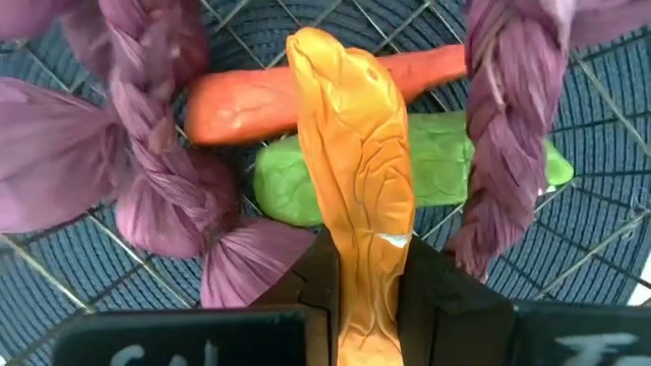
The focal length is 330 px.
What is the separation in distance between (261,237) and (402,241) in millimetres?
60

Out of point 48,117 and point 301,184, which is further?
point 301,184

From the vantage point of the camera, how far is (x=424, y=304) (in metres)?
0.06

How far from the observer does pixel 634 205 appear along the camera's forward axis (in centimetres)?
16.9

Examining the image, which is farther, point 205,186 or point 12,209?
point 205,186

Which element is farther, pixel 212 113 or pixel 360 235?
pixel 212 113

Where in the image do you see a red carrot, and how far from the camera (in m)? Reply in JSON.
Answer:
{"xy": [254, 102], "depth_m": 0.134}

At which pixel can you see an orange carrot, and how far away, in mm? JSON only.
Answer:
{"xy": [355, 183], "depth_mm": 78}

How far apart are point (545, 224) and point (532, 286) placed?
3.5 centimetres

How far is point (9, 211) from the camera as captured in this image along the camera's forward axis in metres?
0.09

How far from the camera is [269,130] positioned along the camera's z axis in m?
0.14

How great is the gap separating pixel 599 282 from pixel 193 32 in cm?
23.3

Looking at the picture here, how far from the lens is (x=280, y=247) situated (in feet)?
0.40

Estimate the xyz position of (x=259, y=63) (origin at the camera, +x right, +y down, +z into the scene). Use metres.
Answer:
(-0.033, -0.059, 0.157)

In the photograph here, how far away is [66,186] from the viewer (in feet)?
0.33

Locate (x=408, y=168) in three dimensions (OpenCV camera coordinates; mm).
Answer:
(19, -4, 77)

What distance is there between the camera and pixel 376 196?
7.8cm

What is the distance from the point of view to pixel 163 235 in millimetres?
122

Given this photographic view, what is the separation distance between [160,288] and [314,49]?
0.532 ft
